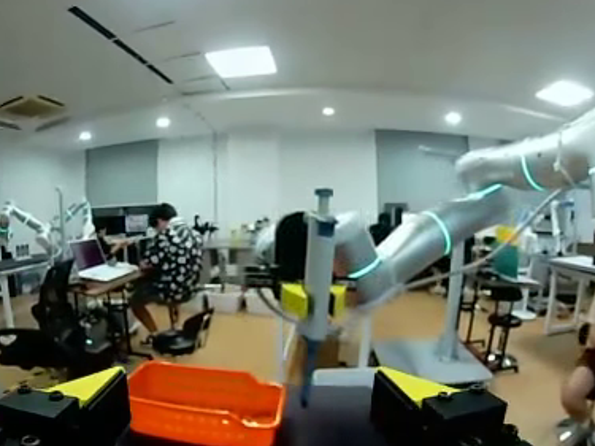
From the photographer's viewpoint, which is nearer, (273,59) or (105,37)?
(105,37)

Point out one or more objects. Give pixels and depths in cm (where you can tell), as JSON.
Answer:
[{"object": "orange tray", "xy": [203, 405]}, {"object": "pipette", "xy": [319, 283], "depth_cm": 30.3}]

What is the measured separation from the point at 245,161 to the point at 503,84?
3.942 metres

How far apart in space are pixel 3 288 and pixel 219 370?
278.4 cm

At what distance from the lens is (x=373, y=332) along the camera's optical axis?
10.381 feet

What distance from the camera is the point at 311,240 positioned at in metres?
0.310

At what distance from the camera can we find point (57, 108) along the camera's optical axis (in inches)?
130.40

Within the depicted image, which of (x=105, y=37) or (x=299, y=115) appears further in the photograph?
(x=299, y=115)

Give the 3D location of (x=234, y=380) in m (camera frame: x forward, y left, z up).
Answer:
(0.596, 0.117, -0.305)

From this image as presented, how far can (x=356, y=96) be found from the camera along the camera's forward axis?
12.482 feet

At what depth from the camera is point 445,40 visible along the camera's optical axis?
2.446 m

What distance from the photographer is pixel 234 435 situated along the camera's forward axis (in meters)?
0.459

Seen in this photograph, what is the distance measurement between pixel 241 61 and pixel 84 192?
4.540 metres

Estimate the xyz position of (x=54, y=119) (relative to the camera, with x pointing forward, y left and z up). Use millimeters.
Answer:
(3642, 3292, 1539)

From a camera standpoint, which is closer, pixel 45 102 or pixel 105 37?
pixel 105 37

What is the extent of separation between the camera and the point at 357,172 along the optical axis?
536.8cm

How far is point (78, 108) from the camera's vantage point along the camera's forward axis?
3500mm

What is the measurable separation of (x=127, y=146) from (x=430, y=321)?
5484 mm
